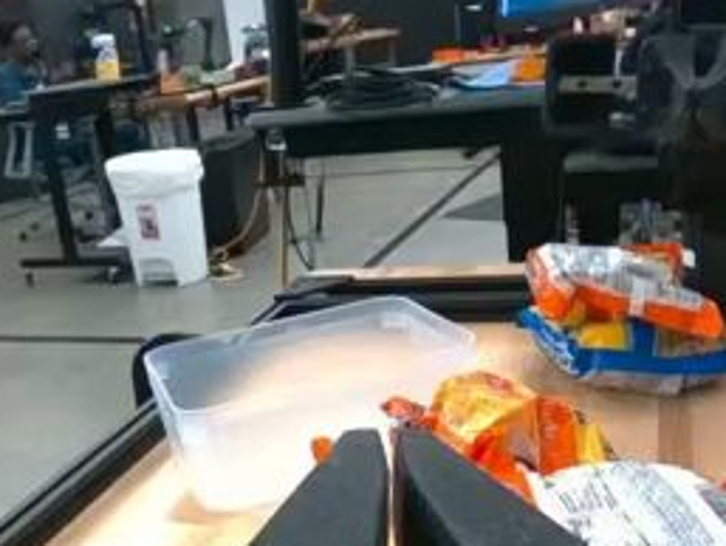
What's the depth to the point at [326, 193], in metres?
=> 5.402 metres or so.
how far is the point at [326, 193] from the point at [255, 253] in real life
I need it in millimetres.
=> 830 millimetres
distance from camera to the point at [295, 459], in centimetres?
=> 56.0 centimetres.
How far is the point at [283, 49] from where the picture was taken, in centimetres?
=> 130.2 centimetres or so.
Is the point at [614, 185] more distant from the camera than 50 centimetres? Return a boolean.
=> True
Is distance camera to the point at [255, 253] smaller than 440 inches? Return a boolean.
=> True
